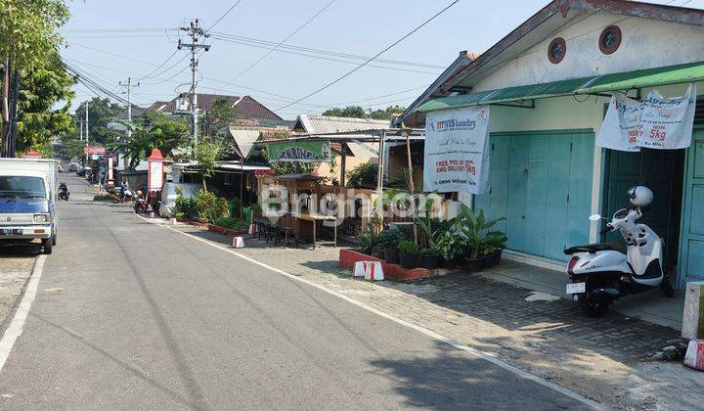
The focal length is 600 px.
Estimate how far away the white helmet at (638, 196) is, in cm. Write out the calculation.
Endpoints: (627, 195), (653, 195)
Actual size: about 34.8 cm
Size in the image = 653 - 627 = 26 px
Distance = focal length * actual size / size in the image = 600 * 34.8 / 26 = 803.1 cm
